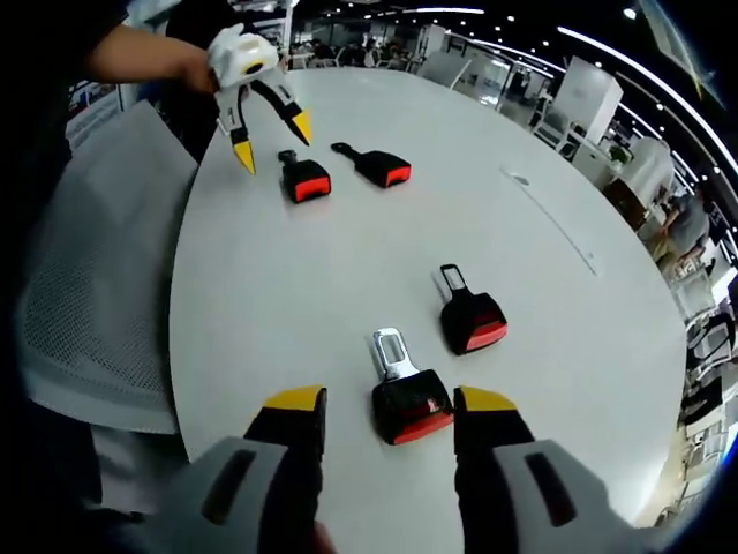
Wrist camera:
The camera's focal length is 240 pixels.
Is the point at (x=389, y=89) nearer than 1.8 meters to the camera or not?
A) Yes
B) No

A)

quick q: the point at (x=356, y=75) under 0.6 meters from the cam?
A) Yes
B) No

B)

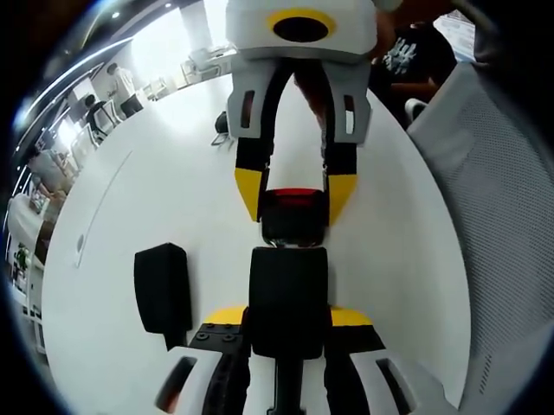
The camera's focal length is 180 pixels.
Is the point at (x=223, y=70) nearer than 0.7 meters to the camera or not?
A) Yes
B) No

B)

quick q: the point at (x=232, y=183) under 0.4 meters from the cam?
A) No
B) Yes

B)

